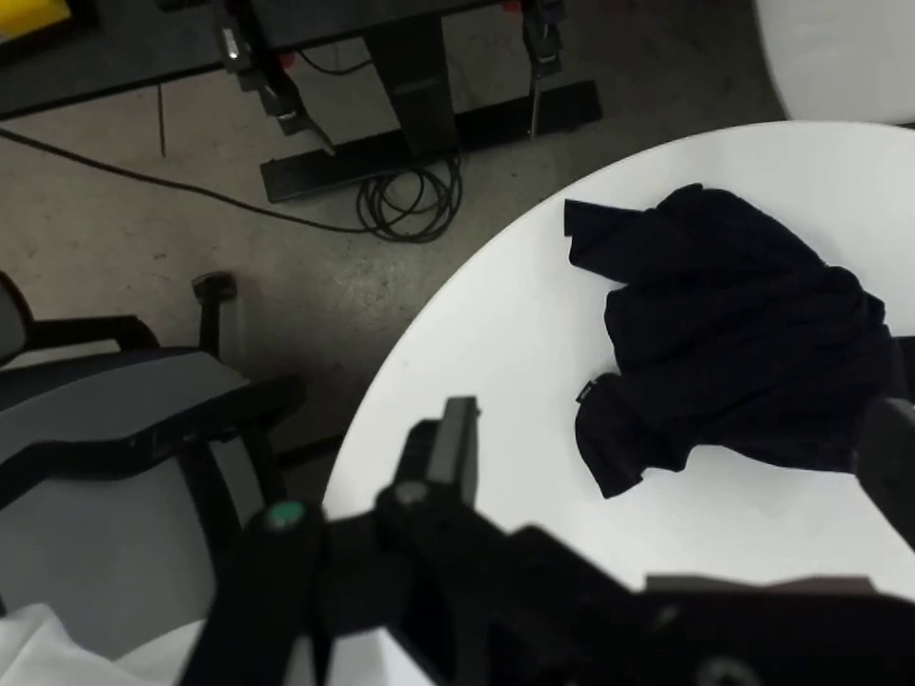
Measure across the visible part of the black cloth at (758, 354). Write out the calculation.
Physical span ≈ 22.0 cm
Opposite edges: (741, 199), (770, 463)
Span in pixels = √((770 - 741)² + (463 - 199)²) = 266 px
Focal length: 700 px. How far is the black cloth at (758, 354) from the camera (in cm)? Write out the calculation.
Depth = focal length · physical span / span in pixels = 700 · 22.0 / 266 = 57.9 cm
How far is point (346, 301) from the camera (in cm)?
143.9
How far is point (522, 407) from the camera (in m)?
0.61
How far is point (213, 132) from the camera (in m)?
1.40
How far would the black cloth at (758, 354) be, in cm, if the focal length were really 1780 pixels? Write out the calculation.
Depth = focal length · physical span / span in pixels = 1780 · 22.0 / 266 = 147.2 cm
